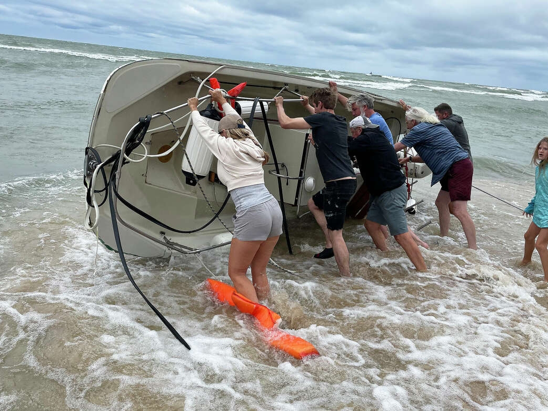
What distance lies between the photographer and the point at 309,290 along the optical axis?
430cm

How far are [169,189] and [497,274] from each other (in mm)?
3425

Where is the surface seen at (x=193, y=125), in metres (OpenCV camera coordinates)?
(-0.58, -0.58, 3.39)

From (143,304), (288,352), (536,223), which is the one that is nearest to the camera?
(288,352)

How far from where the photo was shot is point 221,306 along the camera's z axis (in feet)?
12.6

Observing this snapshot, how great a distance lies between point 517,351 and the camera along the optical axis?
11.4 feet

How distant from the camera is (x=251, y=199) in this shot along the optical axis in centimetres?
336

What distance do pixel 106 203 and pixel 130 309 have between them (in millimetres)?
955

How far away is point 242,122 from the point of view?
3.59m

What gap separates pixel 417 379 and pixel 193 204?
283 cm

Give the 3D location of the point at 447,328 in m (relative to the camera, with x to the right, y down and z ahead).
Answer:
(1.37, 0.97, 3.73)

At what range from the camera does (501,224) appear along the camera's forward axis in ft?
24.2

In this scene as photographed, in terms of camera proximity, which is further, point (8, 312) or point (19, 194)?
point (19, 194)

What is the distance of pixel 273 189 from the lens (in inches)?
217

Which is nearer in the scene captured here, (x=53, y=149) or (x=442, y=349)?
(x=442, y=349)

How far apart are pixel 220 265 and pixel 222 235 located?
42cm

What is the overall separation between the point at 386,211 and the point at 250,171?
1836 mm

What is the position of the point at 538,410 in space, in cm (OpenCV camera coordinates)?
(157, 122, 281)

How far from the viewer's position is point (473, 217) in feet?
25.3

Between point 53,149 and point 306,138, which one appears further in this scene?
point 53,149

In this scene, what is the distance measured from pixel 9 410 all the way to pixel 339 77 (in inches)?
1534

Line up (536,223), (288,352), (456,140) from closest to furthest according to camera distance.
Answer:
(288,352) < (536,223) < (456,140)

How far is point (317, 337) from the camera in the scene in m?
3.45
